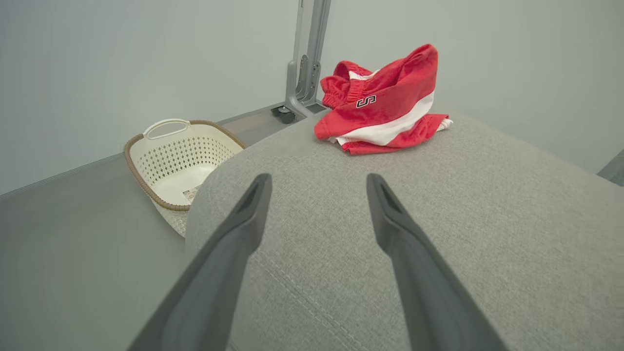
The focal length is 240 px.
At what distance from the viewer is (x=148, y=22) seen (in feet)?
1.738

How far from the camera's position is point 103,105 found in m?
0.547

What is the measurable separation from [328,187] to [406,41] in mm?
717

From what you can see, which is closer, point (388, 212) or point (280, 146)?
point (388, 212)

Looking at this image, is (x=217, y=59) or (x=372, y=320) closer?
(x=372, y=320)

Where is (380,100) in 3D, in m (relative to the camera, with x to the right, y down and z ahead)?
(0.085, -0.082, 0.287)

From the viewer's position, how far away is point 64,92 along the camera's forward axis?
0.483 metres

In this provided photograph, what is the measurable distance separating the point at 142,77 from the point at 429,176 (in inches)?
26.66

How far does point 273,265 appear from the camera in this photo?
0.672 ft

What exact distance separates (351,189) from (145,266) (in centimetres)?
47.6

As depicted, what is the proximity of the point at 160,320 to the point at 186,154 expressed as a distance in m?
0.740

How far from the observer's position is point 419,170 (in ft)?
0.951

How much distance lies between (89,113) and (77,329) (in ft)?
1.477

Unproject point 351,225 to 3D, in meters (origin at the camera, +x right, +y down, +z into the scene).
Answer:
(0.039, 0.055, 0.226)

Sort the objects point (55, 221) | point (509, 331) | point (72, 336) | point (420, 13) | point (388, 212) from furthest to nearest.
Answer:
point (420, 13) > point (55, 221) > point (72, 336) > point (509, 331) > point (388, 212)

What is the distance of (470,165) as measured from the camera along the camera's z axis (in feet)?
1.015

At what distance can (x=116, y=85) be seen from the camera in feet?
1.794

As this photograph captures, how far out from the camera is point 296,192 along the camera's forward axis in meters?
0.252

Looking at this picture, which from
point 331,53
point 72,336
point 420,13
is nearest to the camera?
point 72,336

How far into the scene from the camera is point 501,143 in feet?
1.240

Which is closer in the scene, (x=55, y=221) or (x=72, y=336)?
(x=72, y=336)

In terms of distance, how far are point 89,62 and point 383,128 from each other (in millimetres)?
628

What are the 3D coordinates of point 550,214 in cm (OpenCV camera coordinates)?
(27.2, 5.2, 25.6)
